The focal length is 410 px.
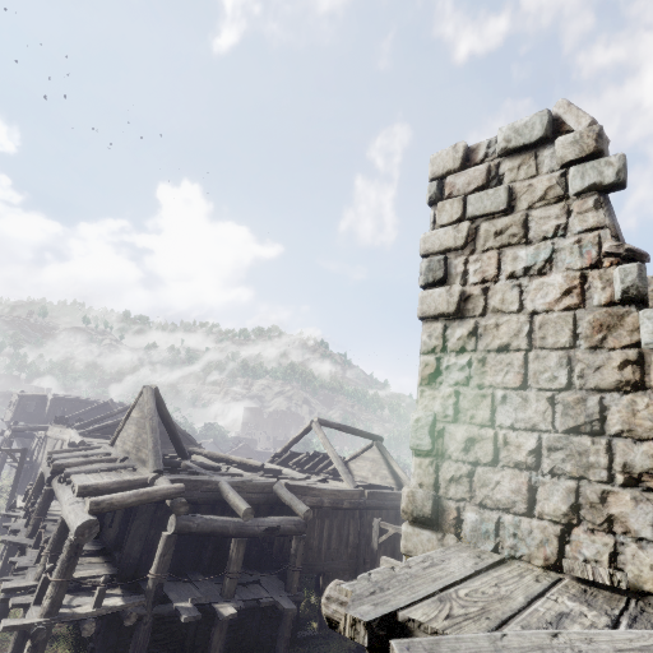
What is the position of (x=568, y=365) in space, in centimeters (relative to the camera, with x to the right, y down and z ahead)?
(241, 39, 399)

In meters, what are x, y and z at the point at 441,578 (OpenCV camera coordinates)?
(0.90, 1.95, 3.06)

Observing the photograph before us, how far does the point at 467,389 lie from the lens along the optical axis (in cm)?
460

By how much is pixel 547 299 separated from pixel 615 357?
871 mm

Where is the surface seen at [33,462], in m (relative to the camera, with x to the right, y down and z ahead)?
(-23.23, 10.87, 32.55)

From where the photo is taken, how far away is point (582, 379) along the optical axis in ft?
12.7

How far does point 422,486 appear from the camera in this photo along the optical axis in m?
4.62

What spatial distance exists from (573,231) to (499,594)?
140 inches

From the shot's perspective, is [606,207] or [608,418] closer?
[608,418]

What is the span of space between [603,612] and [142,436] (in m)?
16.7

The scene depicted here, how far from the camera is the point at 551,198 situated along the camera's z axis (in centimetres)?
458

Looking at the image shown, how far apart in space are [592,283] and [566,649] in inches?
129

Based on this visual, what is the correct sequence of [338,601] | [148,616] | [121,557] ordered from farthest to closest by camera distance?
[121,557], [148,616], [338,601]

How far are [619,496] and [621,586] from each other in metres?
0.70

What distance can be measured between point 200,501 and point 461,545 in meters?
12.3

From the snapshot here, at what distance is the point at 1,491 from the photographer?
1305 inches

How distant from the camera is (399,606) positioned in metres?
2.48

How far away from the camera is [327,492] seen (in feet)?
57.4

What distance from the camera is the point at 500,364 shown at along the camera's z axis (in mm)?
4433

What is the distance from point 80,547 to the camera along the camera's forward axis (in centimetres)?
1040

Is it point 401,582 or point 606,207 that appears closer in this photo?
point 401,582

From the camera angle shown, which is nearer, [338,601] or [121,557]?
[338,601]

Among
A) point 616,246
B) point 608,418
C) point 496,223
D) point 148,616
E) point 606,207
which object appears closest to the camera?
point 608,418
